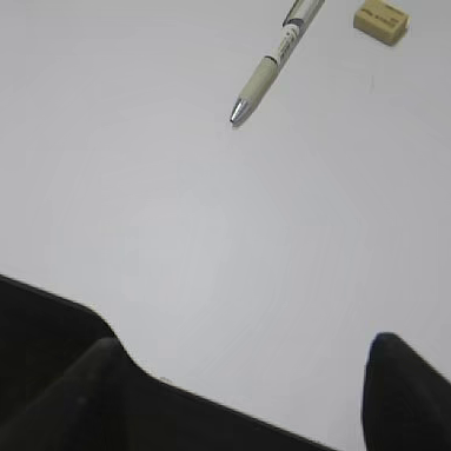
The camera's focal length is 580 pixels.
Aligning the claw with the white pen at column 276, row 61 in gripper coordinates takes 0.024 metres to the right and 0.034 metres up.
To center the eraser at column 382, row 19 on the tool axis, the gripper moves 0.097 metres to the right and 0.059 metres up.
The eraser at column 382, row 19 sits 0.343 metres from the gripper's fingertips.
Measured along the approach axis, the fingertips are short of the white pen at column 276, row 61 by 0.307 metres.
